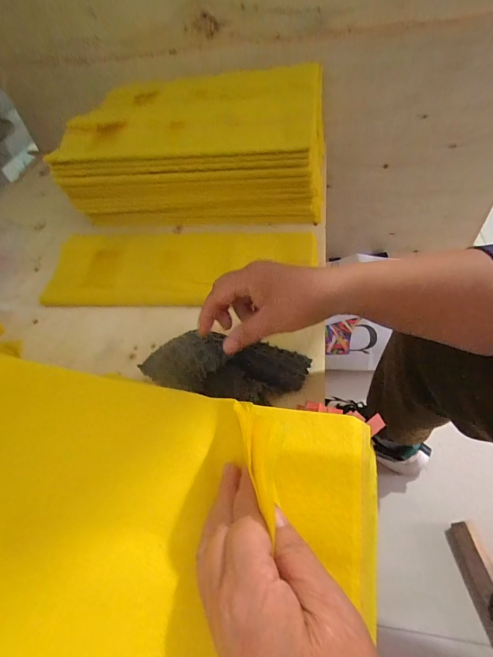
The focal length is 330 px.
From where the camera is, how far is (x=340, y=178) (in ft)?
2.38

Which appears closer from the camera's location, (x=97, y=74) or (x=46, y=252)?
(x=46, y=252)

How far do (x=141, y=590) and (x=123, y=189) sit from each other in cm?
46.8

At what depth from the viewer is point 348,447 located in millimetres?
227

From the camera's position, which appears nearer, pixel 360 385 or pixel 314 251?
pixel 314 251

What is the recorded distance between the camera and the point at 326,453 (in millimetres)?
227

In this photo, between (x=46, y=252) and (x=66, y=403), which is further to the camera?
(x=46, y=252)

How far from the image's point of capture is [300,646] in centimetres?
13.3

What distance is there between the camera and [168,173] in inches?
17.75

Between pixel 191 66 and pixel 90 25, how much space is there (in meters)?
0.18

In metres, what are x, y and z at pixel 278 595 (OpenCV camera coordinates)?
(0.014, 0.119, 0.148)

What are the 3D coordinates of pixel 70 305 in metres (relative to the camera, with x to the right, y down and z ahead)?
(-0.239, -0.032, 0.450)

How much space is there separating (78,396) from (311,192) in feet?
1.24

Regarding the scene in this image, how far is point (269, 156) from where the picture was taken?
41.1cm

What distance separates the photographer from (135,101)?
0.58 m

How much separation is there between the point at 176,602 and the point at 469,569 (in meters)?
0.58

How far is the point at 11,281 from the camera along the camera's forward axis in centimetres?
47.2

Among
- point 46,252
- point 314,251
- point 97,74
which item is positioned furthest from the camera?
point 97,74

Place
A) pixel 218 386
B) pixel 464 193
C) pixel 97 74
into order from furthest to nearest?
pixel 464 193 > pixel 97 74 > pixel 218 386

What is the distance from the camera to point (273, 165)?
1.381ft

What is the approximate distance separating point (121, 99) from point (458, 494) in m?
0.95

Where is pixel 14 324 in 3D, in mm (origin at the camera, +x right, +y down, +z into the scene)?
(-300, -5, 430)

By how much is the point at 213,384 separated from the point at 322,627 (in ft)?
0.67
